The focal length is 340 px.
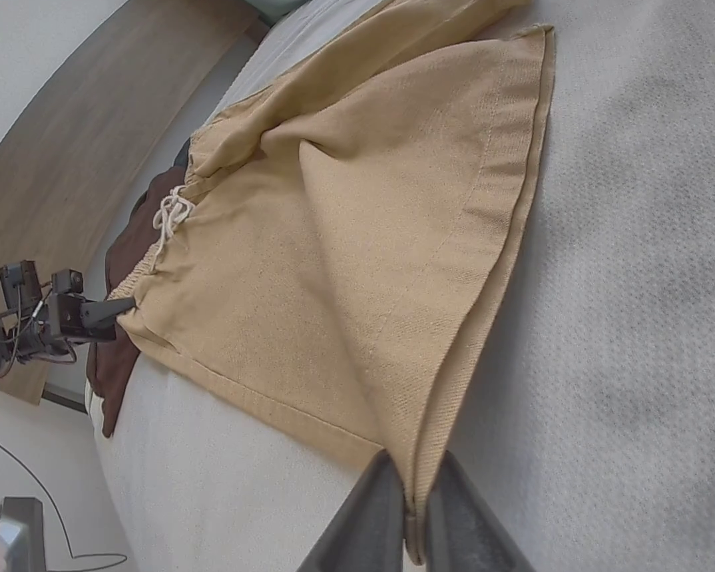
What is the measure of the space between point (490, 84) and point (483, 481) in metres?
0.154

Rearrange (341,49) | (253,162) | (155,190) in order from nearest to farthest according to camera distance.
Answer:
(341,49), (253,162), (155,190)

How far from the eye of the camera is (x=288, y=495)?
0.466 ft

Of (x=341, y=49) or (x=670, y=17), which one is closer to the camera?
(x=670, y=17)

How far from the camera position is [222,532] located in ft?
0.546

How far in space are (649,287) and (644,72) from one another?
0.091 m

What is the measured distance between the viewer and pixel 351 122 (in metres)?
0.172

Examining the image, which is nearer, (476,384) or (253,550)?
(476,384)

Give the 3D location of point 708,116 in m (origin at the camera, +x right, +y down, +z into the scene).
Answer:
(0.113, -0.055, 0.069)

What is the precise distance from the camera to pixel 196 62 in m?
1.008

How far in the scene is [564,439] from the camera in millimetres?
77

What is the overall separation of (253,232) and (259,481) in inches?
6.11

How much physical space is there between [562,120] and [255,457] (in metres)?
0.211

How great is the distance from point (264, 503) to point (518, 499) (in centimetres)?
12.4

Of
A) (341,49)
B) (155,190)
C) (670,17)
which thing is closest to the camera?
(670,17)

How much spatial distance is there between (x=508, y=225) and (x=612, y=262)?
1.41 inches

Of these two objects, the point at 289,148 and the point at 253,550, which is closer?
the point at 253,550

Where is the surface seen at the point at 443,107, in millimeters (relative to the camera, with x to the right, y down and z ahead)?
(38, -82, 143)

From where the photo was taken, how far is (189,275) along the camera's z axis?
0.909 ft

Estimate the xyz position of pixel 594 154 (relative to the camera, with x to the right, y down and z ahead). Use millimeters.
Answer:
(82, -46, 98)

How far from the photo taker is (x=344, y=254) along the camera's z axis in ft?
0.447

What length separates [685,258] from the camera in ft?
0.222

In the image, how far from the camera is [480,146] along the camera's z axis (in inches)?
4.98
